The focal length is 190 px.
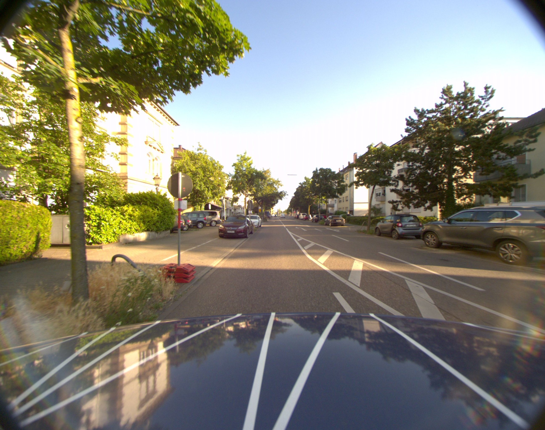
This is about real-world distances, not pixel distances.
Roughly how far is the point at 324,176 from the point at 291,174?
6428 mm

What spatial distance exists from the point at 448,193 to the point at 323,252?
1393 cm

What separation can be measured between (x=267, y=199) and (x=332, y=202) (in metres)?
28.9

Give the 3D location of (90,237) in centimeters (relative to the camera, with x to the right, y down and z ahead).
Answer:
(-729, 83, 761)

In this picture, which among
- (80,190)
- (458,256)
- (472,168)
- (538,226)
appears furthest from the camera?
(472,168)

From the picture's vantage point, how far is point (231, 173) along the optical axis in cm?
1842

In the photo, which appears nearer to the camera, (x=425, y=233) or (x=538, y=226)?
(x=538, y=226)

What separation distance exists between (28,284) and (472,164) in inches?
830

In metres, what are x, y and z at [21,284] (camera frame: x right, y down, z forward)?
(-5.68, 1.52, 4.32)

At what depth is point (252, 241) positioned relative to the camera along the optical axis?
38.5 ft

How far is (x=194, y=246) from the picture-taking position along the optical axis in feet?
31.0

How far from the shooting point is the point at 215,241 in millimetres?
11126

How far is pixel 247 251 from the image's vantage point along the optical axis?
870 centimetres

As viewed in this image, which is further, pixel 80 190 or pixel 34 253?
pixel 80 190

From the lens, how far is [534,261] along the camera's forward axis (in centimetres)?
540

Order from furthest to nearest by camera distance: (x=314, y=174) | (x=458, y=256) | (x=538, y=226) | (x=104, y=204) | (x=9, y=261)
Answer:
(x=314, y=174)
(x=104, y=204)
(x=458, y=256)
(x=538, y=226)
(x=9, y=261)

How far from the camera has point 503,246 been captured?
19.8 ft

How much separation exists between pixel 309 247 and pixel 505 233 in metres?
6.39

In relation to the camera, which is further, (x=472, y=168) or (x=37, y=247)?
(x=472, y=168)

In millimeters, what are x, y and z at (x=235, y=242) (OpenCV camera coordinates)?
(-2228, 1468, 11185)

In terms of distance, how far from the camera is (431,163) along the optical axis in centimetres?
1597

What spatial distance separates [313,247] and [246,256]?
327 centimetres

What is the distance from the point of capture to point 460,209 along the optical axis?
53.5 feet
